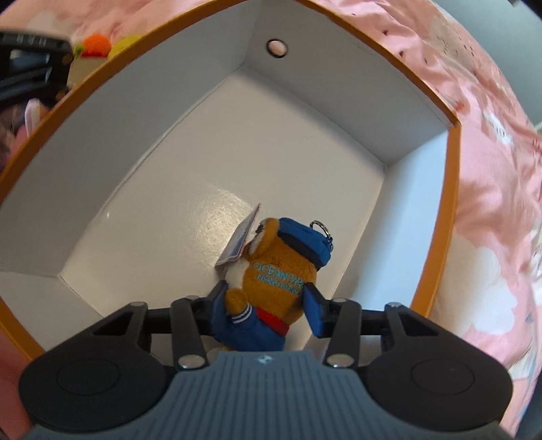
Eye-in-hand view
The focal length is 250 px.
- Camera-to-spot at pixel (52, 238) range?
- 133 mm
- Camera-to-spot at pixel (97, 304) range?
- 168 mm
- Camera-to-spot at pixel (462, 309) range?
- 162 mm
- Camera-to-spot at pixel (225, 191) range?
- 221 mm
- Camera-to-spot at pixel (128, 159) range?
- 186 mm
